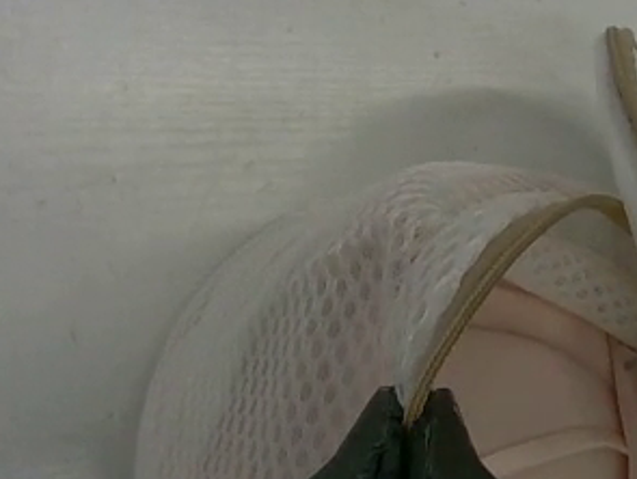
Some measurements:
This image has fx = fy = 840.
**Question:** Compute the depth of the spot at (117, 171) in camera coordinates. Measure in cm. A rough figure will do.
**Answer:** Maybe 25 centimetres.

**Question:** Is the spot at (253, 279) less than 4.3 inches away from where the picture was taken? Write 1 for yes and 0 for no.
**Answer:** 0

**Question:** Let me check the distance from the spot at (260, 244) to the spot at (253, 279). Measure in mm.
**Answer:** My estimate is 27 millimetres.

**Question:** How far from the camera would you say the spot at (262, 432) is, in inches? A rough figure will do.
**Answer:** 7 inches, roughly.

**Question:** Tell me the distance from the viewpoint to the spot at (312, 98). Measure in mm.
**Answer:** It's roughly 264 millimetres from the lens.

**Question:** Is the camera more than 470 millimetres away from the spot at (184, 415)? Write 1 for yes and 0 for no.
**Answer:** 0

